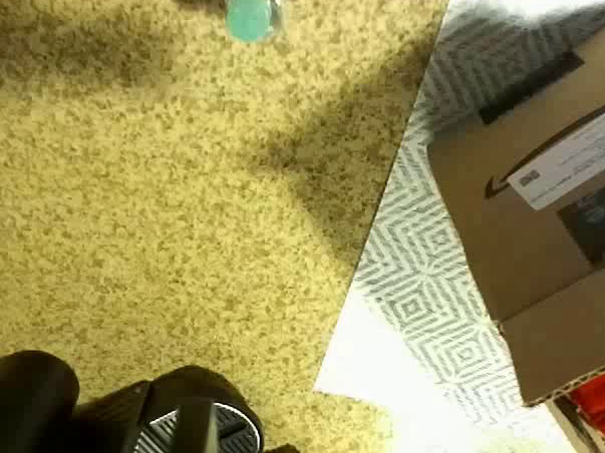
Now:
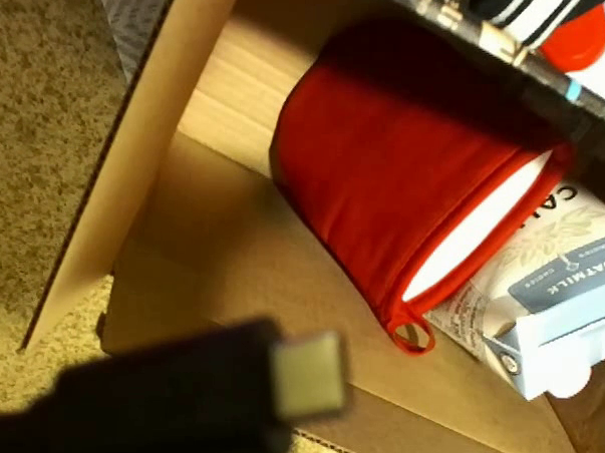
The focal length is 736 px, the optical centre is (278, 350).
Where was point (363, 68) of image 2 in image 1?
out of view
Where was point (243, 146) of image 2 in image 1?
hidden
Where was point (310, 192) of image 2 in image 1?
hidden
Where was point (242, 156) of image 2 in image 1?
hidden
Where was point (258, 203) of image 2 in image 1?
hidden
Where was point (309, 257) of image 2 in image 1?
hidden
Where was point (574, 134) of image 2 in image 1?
out of view
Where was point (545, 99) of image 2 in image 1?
out of view
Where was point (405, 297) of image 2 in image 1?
out of view
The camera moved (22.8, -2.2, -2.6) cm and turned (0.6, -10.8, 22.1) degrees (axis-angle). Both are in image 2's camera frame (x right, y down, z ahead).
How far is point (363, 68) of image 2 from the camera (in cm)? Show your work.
Match in image 1: out of view, so can't triangulate
Depth by eye: about 47.8 cm
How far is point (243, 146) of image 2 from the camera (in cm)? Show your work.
Match in image 1: hidden, so can't triangulate
Depth by eye: about 54.4 cm
